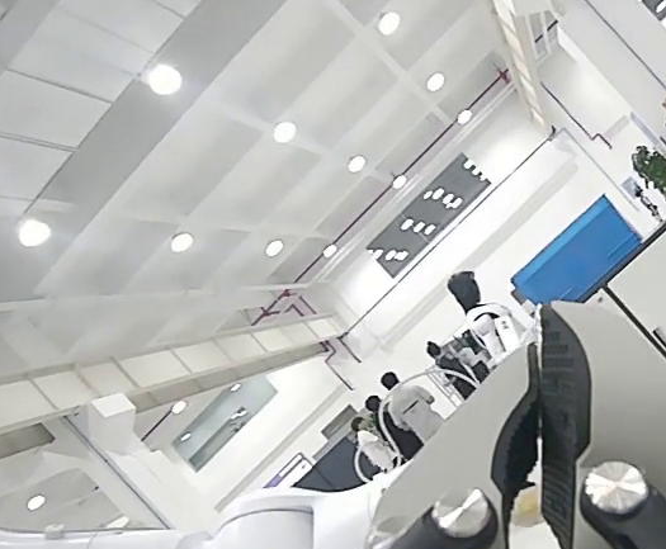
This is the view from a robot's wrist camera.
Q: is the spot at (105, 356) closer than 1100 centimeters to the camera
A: Yes
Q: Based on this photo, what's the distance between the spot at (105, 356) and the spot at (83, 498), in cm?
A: 135.5 centimeters
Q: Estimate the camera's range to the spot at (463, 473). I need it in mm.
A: 95 millimeters
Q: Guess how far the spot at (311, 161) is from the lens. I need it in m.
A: 6.112 meters
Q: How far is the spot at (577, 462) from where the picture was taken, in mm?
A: 92 millimeters
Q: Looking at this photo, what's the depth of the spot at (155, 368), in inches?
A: 251.5 inches
